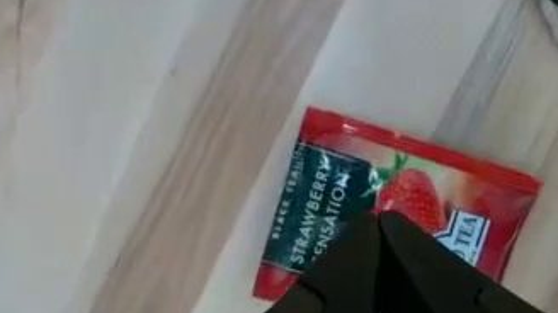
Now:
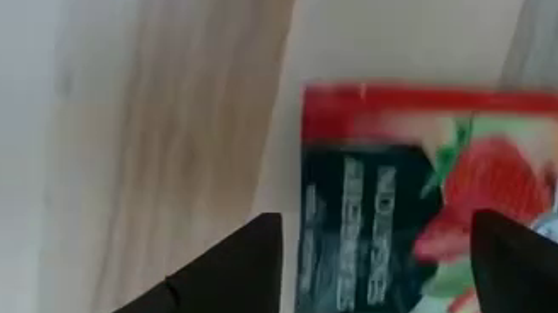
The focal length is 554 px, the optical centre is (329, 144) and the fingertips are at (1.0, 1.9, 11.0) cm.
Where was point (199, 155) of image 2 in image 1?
[236, 131]
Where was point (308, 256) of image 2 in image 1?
[282, 215]
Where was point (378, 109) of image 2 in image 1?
[350, 135]
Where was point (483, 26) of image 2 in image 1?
[426, 98]
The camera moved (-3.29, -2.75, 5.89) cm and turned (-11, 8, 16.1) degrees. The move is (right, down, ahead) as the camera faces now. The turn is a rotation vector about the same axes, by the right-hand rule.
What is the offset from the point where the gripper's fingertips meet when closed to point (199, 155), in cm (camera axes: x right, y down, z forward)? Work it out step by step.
In image 1: (236, 131)
Lens distortion: small
Without the rotation = (236, 131) rotated by (11, -8, -16.1) degrees = (137, 61)
Parallax in y = 61 - 155 = -94 px
Pixels from centre = 61 - 144 = -83 px
Depth = (focal length * move down - pixels from centre * move ahead) / parallax = (554 * (-2.75) - (-83) * 5.89) / (-94) = (-1523.5 - (-488.87)) / (-94) = -1034.63 / (-94) = 11.0 cm
Right of the camera = (x - centre x) * depth / focal length = (199 - 329) * 11.0 / 554 = -2.6 cm
Down from the camera = (y - centre y) * depth / focal length = (155 - 144) * 11.0 / 554 = 0.2 cm
Offset = (right, down, depth) - fingertips = (-2.6, 0.2, 11.0) - (1.0, 1.9, 11.0) = (-3.6, -1.7, 0.0) cm
Between the fingers? maybe
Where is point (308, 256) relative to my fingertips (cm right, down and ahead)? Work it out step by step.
In image 1: (282, 215)
Lens distortion: small
Without the rotation = (282, 215) rotated by (11, -8, -16.1) degrees = (211, 131)
Parallax in y = 131 - 256 = -125 px
Pixels from centre = 131 - 144 = -13 px
Depth = (focal length * move down - pixels from centre * move ahead) / parallax = (554 * (-2.75) - (-13) * 5.89) / (-125) = (-1523.5 - (-76.57)) / (-125) = -1446.93 / (-125) = 11.6 cm
Right of the camera = (x - centre x) * depth / focal length = (308 - 329) * 11.6 / 554 = -0.4 cm
Down from the camera = (y - centre y) * depth / focal length = (256 - 144) * 11.6 / 554 = 2.3 cm
Offset = (right, down, depth) - fingertips = (-0.4, 2.3, 11.6) - (1.0, 1.9, 11.0) = (-1.4, 0.4, 0.6) cm
Between the fingers? yes
